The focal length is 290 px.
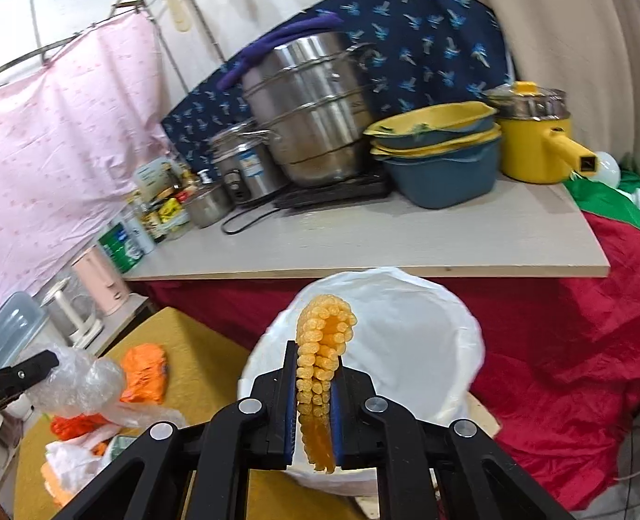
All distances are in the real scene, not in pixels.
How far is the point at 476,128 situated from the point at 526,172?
0.153 metres

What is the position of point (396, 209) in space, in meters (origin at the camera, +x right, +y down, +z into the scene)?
(0.135, -0.090, 0.496)

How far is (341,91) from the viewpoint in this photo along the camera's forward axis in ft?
1.596

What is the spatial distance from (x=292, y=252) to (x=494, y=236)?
32.8 centimetres

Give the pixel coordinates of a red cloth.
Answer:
(581, 384)

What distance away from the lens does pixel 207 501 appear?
0.039m

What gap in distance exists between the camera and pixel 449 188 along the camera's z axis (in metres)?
0.409

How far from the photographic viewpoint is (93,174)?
0.919m

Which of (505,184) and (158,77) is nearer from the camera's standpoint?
(505,184)

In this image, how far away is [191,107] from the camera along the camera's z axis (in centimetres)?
104.0

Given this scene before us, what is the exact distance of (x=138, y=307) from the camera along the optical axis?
2.570ft

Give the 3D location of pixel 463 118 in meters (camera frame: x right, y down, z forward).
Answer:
(0.272, -0.273, 0.455)

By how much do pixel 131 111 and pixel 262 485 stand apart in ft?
4.771

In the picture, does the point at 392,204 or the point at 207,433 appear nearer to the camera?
the point at 207,433

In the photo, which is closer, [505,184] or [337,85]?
[505,184]

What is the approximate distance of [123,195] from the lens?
1.081 meters

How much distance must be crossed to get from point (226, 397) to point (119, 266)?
908 millimetres

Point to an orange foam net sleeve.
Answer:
[324,334]

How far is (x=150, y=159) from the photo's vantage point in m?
1.181
